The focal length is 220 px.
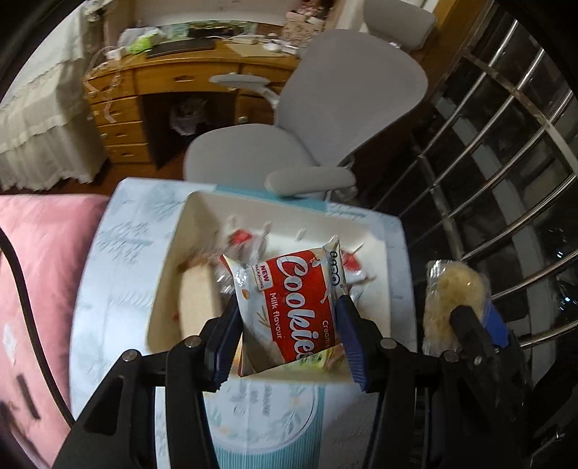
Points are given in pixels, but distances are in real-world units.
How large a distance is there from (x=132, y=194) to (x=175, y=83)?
688mm

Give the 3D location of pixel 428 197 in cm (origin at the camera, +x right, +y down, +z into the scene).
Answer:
(42.0, -14.2, 56.0)

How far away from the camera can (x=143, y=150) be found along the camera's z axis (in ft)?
3.319

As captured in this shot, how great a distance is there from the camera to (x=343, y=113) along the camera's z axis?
55.2cm

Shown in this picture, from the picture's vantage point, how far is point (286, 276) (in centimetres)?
10.8

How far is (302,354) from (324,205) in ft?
1.306

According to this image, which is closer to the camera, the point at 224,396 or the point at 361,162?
the point at 224,396

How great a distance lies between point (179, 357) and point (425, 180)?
727mm

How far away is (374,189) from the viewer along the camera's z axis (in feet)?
2.849

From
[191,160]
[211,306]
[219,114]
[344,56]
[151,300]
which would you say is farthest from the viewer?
[219,114]

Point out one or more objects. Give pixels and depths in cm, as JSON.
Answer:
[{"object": "cookie packet", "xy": [294, 307], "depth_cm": 10.4}, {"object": "white bin", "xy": [165, 288], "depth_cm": 25.5}]

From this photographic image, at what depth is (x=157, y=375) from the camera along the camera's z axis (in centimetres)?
6.1

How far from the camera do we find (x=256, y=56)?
0.664 m

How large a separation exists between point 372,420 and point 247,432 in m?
0.218

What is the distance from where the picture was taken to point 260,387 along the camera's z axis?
286 mm

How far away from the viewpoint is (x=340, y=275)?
115mm

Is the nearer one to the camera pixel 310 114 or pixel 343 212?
pixel 343 212

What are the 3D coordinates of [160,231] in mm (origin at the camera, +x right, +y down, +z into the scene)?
(-232, -24, 362)
